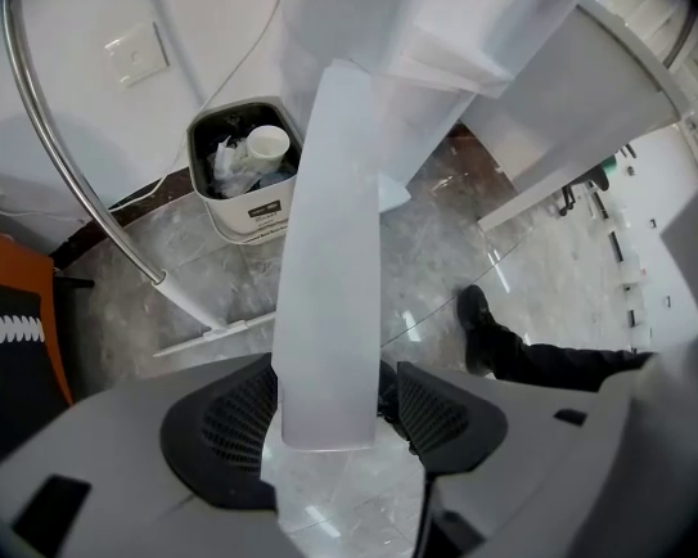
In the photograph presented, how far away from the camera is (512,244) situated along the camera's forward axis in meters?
0.710

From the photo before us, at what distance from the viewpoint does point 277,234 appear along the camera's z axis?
0.420 m

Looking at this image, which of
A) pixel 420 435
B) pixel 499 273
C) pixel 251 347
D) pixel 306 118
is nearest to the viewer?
pixel 420 435

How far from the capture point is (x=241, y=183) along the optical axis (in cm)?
26.5

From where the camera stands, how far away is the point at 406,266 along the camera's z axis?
21.37 inches

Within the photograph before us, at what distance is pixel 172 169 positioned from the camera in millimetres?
333

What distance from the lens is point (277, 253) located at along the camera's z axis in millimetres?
461

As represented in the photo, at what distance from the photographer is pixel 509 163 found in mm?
480

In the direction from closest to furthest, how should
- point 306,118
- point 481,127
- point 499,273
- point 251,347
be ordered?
point 306,118 → point 251,347 → point 481,127 → point 499,273

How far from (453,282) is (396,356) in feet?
0.973

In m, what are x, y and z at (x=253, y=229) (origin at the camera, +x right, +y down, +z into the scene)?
(-0.194, -0.101, 0.362)

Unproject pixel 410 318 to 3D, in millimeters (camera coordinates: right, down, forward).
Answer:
(168, 107, 511)

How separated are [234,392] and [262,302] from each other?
40.8cm

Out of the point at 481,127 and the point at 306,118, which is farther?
the point at 481,127

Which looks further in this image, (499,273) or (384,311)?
(499,273)

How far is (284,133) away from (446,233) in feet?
1.852

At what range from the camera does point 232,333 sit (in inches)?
15.64

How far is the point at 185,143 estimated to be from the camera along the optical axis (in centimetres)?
29.8

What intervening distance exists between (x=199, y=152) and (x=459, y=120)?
32.32 inches

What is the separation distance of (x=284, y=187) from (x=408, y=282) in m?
0.400

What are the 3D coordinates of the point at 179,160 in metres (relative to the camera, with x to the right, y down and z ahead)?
(-0.406, -0.284, 0.324)

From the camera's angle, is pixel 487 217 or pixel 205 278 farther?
pixel 487 217

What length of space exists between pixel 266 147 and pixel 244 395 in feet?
1.223
